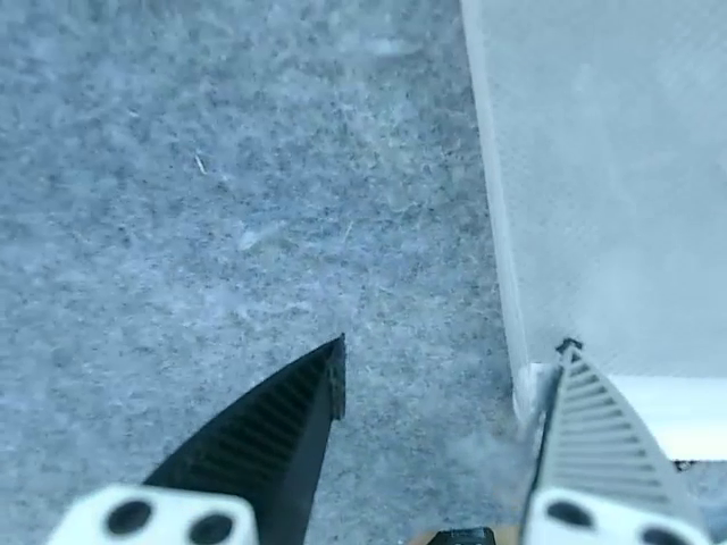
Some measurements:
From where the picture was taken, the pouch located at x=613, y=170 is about 5.3 inches away.
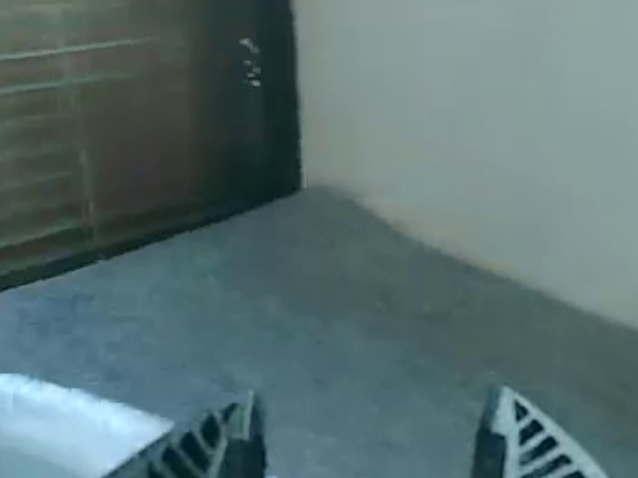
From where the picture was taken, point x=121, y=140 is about 26.4 inches away.
